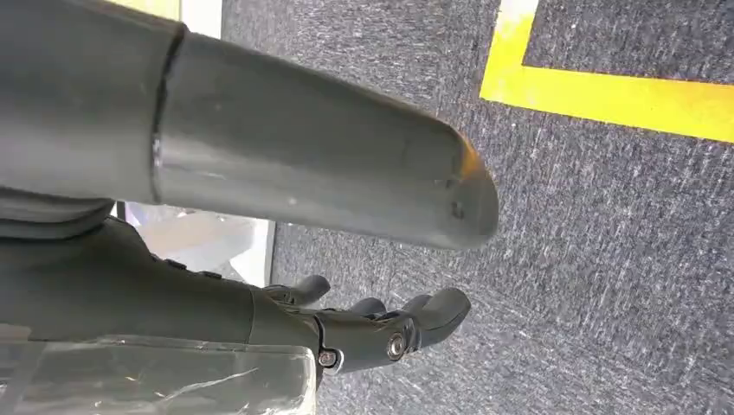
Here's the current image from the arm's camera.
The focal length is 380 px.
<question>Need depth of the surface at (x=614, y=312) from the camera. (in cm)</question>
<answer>49.5</answer>
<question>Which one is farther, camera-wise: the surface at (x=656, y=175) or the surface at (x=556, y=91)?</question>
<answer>surface at (x=556, y=91)</answer>
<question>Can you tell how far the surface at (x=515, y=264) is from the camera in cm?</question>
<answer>58.3</answer>
